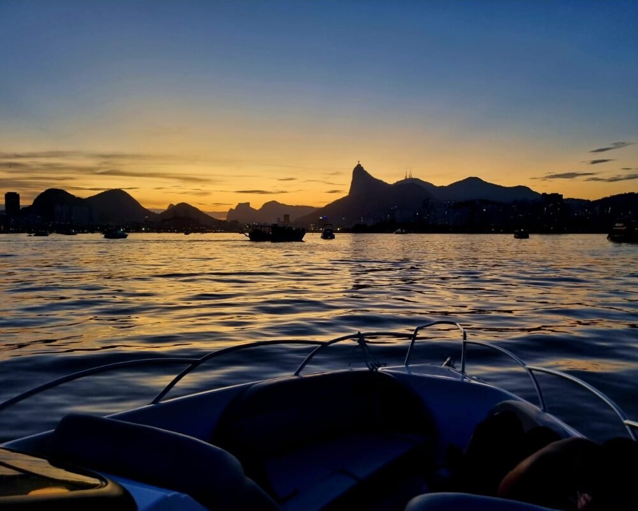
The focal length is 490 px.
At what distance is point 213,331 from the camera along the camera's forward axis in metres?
16.7

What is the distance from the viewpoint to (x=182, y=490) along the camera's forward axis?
81.5 inches

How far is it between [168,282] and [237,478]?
116 ft

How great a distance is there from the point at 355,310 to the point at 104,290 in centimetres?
1644

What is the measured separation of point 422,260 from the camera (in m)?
65.8

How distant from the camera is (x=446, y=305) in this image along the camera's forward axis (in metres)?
23.5

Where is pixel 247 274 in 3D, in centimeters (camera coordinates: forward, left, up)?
(4247, 615, -168)

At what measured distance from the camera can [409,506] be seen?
1.86m

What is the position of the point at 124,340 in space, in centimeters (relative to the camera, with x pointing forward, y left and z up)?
(1538, 610, -265)

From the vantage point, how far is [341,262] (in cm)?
6225

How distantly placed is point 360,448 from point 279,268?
1773 inches

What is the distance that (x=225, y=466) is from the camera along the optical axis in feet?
7.30

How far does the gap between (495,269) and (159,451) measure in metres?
48.4

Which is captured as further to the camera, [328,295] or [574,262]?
[574,262]

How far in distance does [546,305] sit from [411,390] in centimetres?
2016

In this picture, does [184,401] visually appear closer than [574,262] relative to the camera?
Yes

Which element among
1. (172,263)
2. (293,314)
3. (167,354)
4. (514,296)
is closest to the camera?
(167,354)

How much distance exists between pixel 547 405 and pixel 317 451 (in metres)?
6.25

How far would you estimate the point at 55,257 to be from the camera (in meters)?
69.8

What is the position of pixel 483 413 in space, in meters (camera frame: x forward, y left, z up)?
(4.97, -1.66, -1.60)

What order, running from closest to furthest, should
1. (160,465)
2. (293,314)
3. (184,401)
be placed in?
(160,465), (184,401), (293,314)

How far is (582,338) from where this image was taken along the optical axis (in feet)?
51.7
